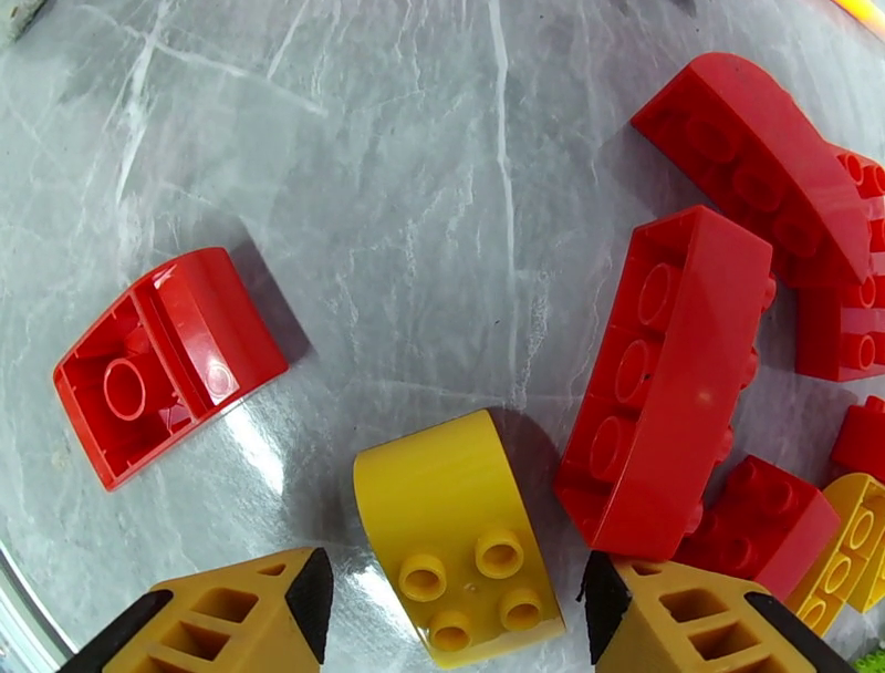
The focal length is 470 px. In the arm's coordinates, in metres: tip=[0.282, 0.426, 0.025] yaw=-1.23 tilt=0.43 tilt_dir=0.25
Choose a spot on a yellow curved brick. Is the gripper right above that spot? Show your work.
Yellow curved brick: at (459, 532)
Where the gripper would land: (466, 571)
Error right in the image: about -0.001 m
Error up in the image: about 0.011 m
Image right, in the arm's axes = (cos(yaw), sin(yaw)) = (cos(-1.23), sin(-1.23)) = (0.334, -0.942)
Image up, in the arm's axes = (-sin(yaw), cos(yaw)) = (0.942, 0.334)
Move = error right * image right + error up * image up = -0.001 * (0.334, -0.942) + 0.011 * (0.942, 0.334) = (0.010, 0.005) m
New position = tip + move = (0.282, 0.426) + (0.010, 0.005) = (0.292, 0.431) m
Distance to move = sqrt(0.010^2 + 0.005^2) = 0.011 m
Lined up (within 0.02 m)? 0.011 < 0.02, so yes
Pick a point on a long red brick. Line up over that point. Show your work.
Long red brick: at (664, 378)
Where the gripper would land: (466, 571)
Error right in the image: about 0.033 m
Error up in the image: about 0.042 m
Image right, in the arm's axes = (cos(yaw), sin(yaw)) = (cos(-1.23), sin(-1.23)) = (0.334, -0.942)
Image up, in the arm's axes = (-sin(yaw), cos(yaw)) = (0.942, 0.334)
Move = error right * image right + error up * image up = 0.033 * (0.334, -0.942) + 0.042 * (0.942, 0.334) = (0.051, -0.017) m
New position = tip + move = (0.282, 0.426) + (0.051, -0.017) = (0.333, 0.409) m
Distance to move = sqrt(0.051^2 + (-0.017)^2) = 0.054 m
Lined up before the move (within 0.02 m)? 0.054 >= 0.02, so no
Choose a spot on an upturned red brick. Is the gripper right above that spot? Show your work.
Upturned red brick: at (166, 361)
Where the gripper would land: (466, 571)
Error right in the image: about -0.057 m
Error up in the image: about 0.045 m
Image right, in the arm's axes = (cos(yaw), sin(yaw)) = (cos(-1.23), sin(-1.23)) = (0.334, -0.942)
Image up, in the arm's axes = (-sin(yaw), cos(yaw)) = (0.942, 0.334)
Move = error right * image right + error up * image up = -0.057 * (0.334, -0.942) + 0.045 * (0.942, 0.334) = (0.023, 0.069) m
New position = tip + move = (0.282, 0.426) + (0.023, 0.069) = (0.305, 0.495) m
Distance to move = sqrt(0.023^2 + 0.069^2) = 0.073 m
Lined up (within 0.02 m)? 0.073 >= 0.02, so no
